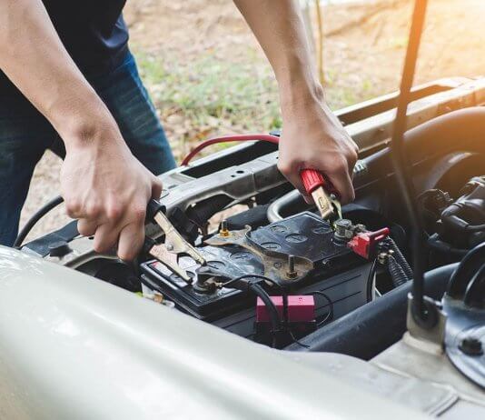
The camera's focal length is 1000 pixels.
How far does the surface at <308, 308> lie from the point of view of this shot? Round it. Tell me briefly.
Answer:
42 inches, roughly.
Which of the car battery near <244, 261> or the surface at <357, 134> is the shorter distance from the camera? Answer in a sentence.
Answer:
That's the car battery near <244, 261>.
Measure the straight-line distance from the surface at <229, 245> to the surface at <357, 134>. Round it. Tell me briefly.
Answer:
Estimated: 14 inches.
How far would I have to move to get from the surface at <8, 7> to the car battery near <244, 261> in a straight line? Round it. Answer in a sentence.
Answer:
They're about 15 inches apart.
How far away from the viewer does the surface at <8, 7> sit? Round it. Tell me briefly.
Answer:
Depth: 44 inches.
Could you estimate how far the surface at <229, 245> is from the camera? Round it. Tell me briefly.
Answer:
Close to 45 inches.
